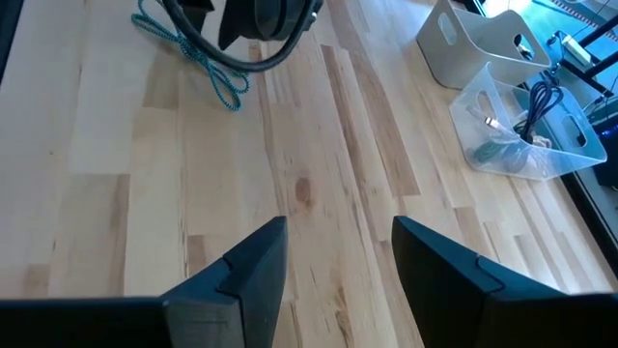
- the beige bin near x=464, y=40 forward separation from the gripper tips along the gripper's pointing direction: 393 mm
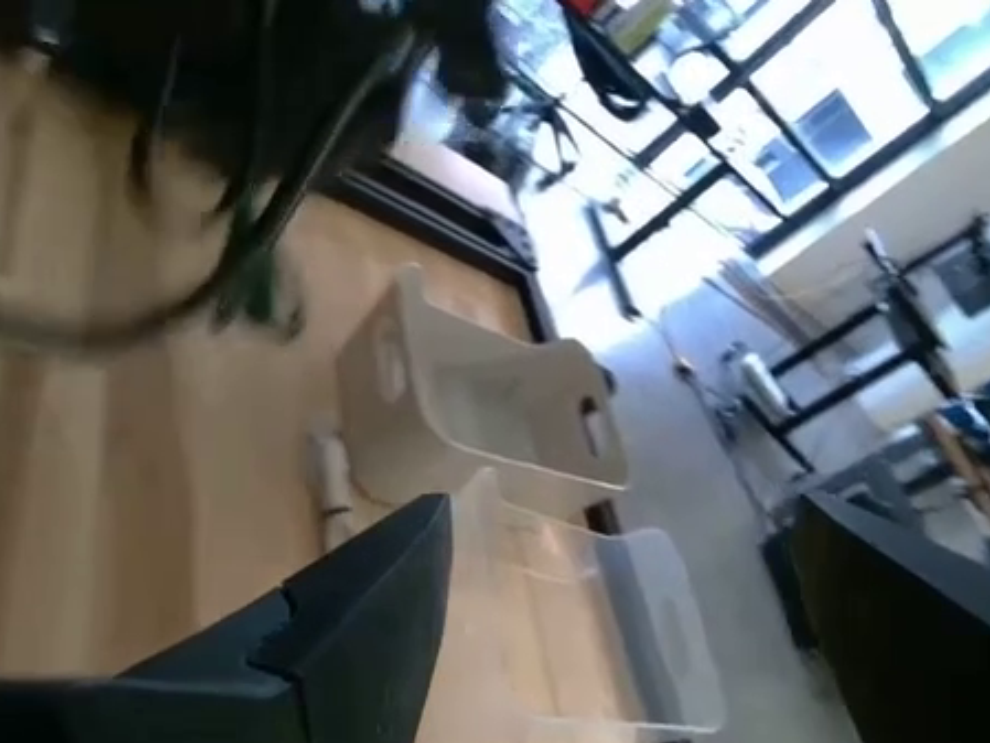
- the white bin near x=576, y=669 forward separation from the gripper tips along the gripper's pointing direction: 296 mm
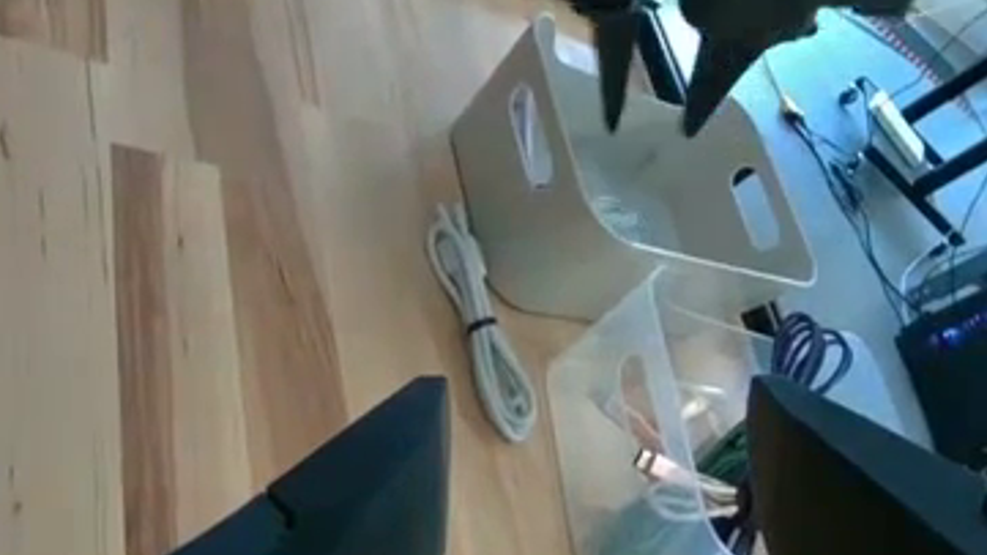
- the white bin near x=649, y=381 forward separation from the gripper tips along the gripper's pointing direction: 242 mm
